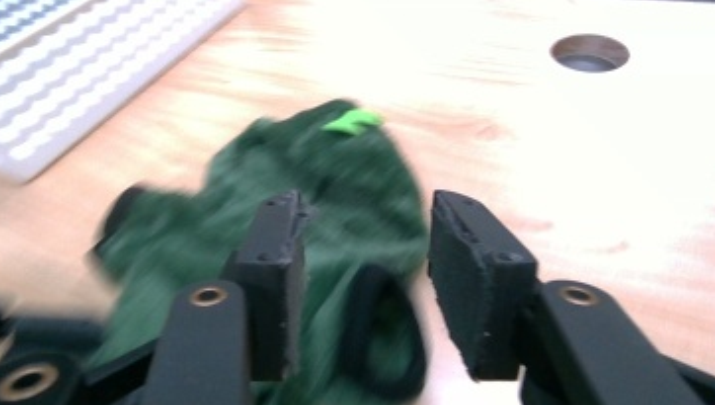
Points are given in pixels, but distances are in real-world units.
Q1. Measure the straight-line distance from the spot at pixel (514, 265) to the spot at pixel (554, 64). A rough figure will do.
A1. 28 centimeters

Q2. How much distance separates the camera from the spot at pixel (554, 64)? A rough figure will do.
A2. 31 centimeters

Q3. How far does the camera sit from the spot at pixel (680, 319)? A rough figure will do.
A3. 18 centimeters

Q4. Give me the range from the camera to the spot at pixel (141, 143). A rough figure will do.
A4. 30 centimeters

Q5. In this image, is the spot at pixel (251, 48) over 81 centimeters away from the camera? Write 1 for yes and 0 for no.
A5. 0

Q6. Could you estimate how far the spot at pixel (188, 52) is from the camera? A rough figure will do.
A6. 38 centimeters

